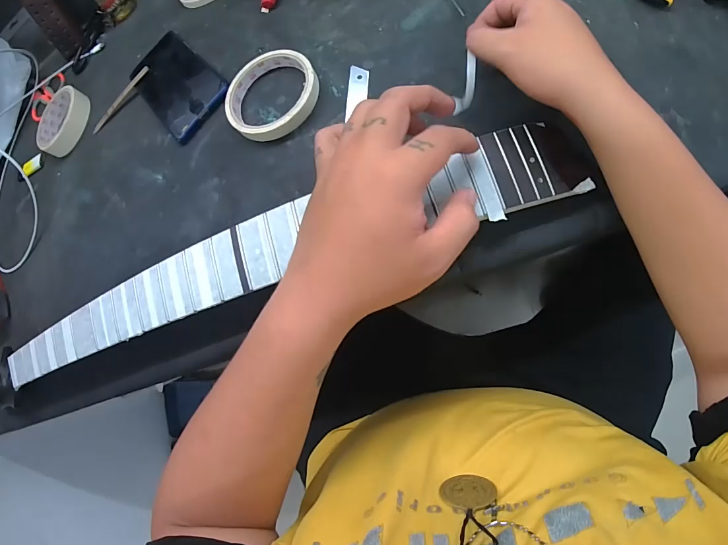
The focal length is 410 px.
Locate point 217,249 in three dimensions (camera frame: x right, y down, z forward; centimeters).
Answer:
(-12.0, -1.9, 31.4)

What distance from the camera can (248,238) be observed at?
0.310 metres

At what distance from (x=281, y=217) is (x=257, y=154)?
92 millimetres

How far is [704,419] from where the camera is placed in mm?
214

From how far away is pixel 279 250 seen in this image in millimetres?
305

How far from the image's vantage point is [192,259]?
317 mm

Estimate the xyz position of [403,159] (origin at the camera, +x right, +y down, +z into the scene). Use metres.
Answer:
(0.021, -0.065, 0.226)

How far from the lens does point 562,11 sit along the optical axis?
0.217 metres

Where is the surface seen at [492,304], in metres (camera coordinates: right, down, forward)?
(0.333, 0.084, 1.015)

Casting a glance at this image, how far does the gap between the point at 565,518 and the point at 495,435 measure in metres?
0.118

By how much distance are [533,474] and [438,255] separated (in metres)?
0.197

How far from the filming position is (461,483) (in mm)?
279

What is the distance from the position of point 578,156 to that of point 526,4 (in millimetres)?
131

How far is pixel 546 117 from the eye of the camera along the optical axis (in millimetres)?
287

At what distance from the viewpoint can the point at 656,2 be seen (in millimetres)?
290

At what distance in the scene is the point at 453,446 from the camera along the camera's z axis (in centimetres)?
31.7
